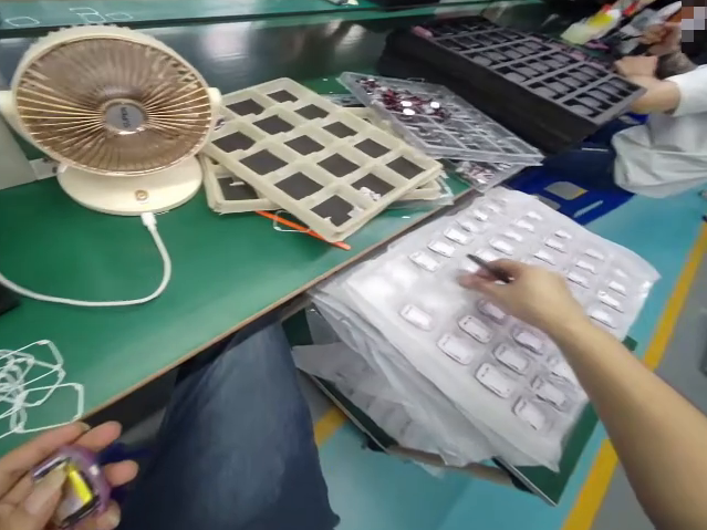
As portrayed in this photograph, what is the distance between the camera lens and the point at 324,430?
3.333 ft

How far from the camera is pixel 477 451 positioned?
0.564m

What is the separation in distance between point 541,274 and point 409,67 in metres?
0.590

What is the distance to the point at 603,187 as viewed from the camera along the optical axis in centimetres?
154.6

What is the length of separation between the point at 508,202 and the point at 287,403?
60.8cm

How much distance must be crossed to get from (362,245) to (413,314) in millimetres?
156

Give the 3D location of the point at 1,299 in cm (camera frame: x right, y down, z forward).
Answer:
(-28.8, 4.2, 23.2)

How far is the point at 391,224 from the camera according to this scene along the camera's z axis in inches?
18.46

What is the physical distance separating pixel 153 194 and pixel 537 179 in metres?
1.538

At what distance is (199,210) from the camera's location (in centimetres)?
36.6

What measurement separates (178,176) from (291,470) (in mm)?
464

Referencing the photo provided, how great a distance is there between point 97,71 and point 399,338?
1.648 feet

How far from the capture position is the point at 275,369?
19.09 inches

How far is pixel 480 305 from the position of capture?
57.5cm

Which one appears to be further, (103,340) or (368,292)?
(368,292)

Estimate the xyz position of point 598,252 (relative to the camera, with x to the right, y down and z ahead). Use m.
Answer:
(0.419, -0.041, 0.775)

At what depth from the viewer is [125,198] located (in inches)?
12.40

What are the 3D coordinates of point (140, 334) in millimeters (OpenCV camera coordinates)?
(-187, 82, 285)

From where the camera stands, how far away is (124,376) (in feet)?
0.854
